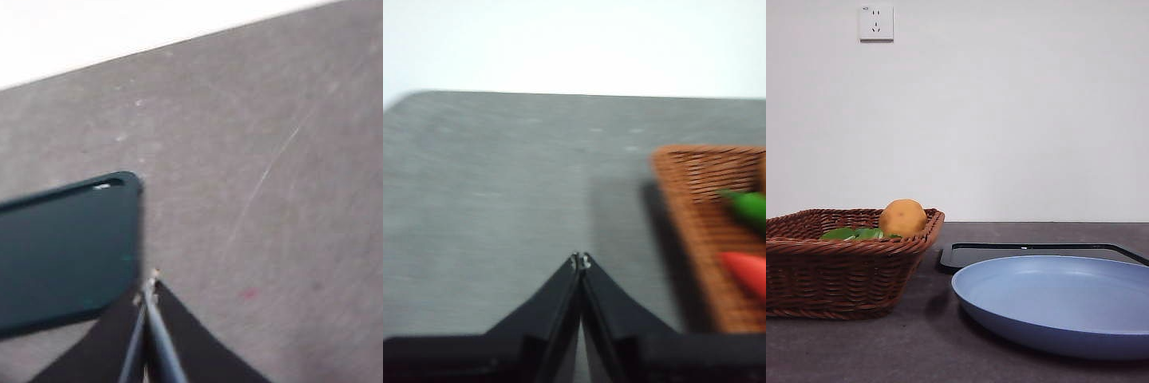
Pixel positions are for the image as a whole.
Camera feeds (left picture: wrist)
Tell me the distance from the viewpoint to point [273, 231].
Approx. 338mm.

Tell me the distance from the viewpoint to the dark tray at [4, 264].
Approx. 363mm.

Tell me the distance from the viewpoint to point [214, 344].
Approx. 95mm.

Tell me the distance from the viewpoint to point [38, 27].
Approx. 721mm.

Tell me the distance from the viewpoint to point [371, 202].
Approx. 340mm.

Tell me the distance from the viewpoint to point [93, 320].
Approx. 305mm.

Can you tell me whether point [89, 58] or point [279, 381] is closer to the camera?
Point [279, 381].

